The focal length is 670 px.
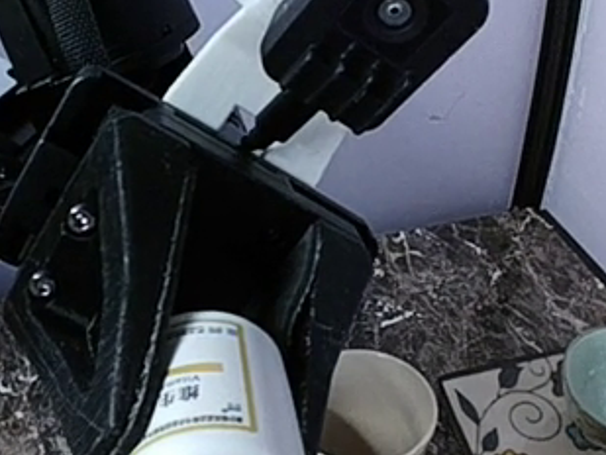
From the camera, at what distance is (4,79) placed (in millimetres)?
270

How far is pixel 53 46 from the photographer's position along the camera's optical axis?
227mm

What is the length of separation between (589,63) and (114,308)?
72.3cm

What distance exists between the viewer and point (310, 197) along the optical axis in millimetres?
189

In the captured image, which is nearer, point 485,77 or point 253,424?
point 253,424

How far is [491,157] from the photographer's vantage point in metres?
0.815

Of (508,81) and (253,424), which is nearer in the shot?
(253,424)

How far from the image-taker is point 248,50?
0.577 ft

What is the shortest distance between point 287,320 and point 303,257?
0.064 ft

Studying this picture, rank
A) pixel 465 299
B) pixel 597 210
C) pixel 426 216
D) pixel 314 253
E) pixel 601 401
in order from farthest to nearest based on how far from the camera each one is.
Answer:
pixel 426 216, pixel 597 210, pixel 465 299, pixel 601 401, pixel 314 253

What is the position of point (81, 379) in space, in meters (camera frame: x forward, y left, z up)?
(0.127, 0.044, -0.031)

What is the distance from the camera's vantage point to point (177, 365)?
4.55 inches

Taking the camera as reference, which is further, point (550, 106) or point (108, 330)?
point (550, 106)

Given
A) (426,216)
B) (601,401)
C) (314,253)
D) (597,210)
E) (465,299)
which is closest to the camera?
(314,253)

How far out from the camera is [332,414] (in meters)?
0.435

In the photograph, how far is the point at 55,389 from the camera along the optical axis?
0.132m

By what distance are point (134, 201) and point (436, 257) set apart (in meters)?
0.626

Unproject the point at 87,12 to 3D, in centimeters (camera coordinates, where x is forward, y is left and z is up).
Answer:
(21.3, 7.3, 7.4)

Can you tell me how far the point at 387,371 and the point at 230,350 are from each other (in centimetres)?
31.9

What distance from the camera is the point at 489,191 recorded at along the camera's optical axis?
2.768 ft

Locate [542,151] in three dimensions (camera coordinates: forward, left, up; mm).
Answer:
(807, -302, 93)

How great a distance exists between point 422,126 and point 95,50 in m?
0.581

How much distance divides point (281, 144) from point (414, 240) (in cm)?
58.2
